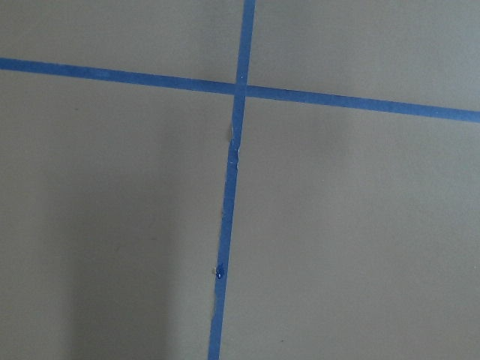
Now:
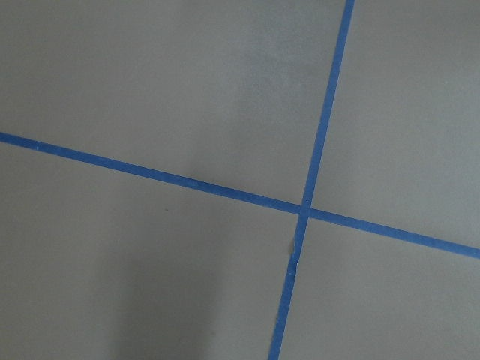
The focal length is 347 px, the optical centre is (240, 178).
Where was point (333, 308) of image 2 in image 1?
[284, 193]
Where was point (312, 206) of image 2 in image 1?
[248, 83]
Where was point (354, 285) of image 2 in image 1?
[305, 165]
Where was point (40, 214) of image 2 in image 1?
out of view
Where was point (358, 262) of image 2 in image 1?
[307, 139]
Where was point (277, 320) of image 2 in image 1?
[223, 214]
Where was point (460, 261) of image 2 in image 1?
[421, 123]
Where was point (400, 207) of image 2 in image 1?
[350, 71]
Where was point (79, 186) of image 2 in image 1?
out of view
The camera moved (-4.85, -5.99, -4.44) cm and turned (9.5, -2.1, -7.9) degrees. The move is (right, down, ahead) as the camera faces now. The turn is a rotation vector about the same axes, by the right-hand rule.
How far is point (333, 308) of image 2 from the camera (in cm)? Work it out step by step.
In image 1: (284, 193)
Lens distortion: small
With the camera's turn undone = (284, 193) rotated by (-9.5, 2.1, 7.9) degrees = (292, 259)
Shift in y = 259 - 308 = -49 px
Pixels from centre = 259 - 178 = 81 px
Depth = (focal length * move down - pixels from centre * move ahead) / shift = (347 * (-5.99) - 81 * (-4.44)) / (-49) = (-2078.53 - (-359.64)) / (-49) = -1718.89 / (-49) = 35.1 cm
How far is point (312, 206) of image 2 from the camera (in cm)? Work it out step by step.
In image 1: (248, 83)
Lens distortion: small
With the camera's turn undone = (248, 83) rotated by (-9.5, 2.1, 7.9) degrees = (269, 145)
Shift in y = 145 - 206 = -61 px
Pixels from centre = 145 - 178 = -33 px
Depth = (focal length * move down - pixels from centre * move ahead) / shift = (347 * (-5.99) - (-33) * (-4.44)) / (-61) = (-2078.53 - 146.52) / (-61) = -2225.05 / (-61) = 36.5 cm
